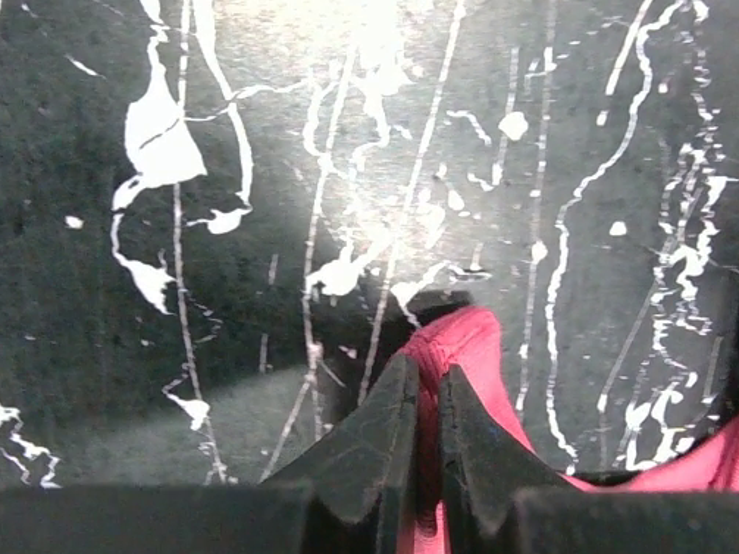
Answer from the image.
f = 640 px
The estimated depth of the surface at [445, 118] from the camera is 147 mm.
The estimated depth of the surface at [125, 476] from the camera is 156 mm.
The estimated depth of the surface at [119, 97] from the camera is 125 mm.
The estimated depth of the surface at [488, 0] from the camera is 140 mm.
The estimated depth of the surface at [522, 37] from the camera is 145 mm.
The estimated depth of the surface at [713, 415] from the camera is 226 mm.
